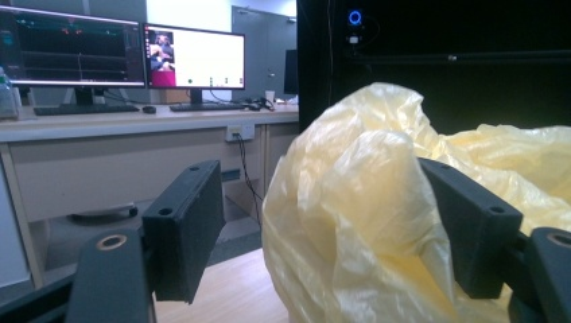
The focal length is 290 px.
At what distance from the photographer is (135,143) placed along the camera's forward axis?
52.50 inches

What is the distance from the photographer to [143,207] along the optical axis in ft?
6.417

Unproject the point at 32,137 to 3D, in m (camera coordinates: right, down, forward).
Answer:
(-0.970, -0.089, 1.113)

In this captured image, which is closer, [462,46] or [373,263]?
[373,263]

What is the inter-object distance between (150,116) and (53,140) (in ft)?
1.318

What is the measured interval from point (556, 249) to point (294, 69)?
223.3 centimetres

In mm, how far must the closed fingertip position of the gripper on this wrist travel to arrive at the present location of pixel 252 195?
1768

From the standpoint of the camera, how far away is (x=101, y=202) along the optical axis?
52.35 inches

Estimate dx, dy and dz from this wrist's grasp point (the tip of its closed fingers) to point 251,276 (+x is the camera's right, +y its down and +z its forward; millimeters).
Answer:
(-72, 204, 418)

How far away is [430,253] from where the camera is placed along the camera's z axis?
81mm

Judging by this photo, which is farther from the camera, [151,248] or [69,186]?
[69,186]

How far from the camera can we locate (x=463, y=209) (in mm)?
76

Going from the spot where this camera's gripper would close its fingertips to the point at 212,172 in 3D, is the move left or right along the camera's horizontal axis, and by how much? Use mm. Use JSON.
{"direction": "left", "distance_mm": 34}

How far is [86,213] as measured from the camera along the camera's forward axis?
1.782 metres

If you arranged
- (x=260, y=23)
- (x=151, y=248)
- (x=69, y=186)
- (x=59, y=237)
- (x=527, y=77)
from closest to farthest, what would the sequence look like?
(x=151, y=248) < (x=527, y=77) < (x=69, y=186) < (x=59, y=237) < (x=260, y=23)

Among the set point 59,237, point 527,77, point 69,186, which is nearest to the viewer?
point 527,77

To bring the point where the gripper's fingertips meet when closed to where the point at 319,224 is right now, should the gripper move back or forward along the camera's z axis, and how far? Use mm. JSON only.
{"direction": "back", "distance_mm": 22}

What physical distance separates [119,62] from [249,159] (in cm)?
86.0

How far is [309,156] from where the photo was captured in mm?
110

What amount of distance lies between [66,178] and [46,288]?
1.461 metres

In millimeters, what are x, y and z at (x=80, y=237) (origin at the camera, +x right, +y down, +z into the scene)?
(-1153, 432, 1628)

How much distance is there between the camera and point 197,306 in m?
0.456

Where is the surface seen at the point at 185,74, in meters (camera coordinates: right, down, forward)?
(-0.583, -0.505, 1.700)

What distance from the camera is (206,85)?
177.9 centimetres

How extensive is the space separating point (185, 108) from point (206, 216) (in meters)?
1.672

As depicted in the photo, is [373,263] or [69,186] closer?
[373,263]
